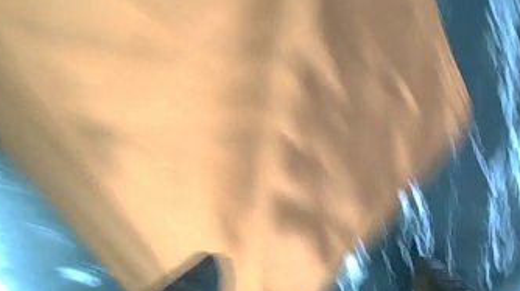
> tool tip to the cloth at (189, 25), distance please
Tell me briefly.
About 15.5 centimeters.
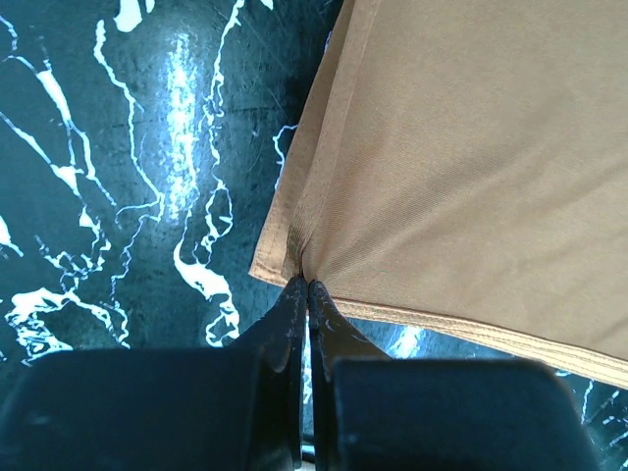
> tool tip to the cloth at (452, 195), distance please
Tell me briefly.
About 7.3 centimeters.
